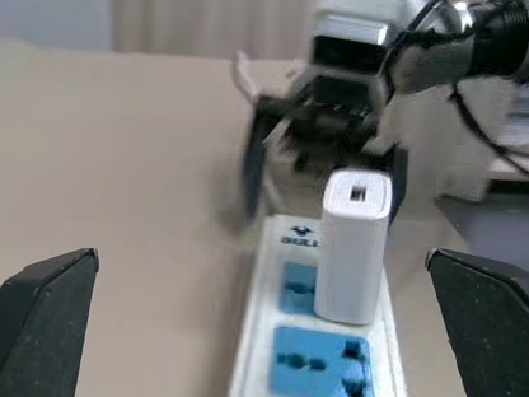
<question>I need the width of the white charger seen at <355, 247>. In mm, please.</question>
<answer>About 23 mm.</answer>
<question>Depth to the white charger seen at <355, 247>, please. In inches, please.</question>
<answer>Around 7.4 in.</answer>
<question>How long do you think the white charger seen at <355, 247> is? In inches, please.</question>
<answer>Roughly 2.6 in.</answer>
